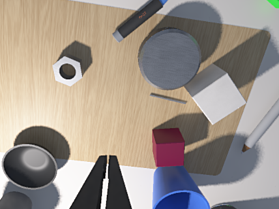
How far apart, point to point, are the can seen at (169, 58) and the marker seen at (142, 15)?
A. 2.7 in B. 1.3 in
A.

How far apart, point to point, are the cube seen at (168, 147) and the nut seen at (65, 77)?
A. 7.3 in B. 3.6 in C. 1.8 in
A.

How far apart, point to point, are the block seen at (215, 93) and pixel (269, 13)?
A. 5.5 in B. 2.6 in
A.

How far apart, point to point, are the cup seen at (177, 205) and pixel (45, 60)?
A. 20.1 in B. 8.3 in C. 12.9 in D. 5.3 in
C.

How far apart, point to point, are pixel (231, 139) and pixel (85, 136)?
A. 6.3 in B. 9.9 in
B.

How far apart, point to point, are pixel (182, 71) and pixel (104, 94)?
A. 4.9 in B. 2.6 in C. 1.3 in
A.

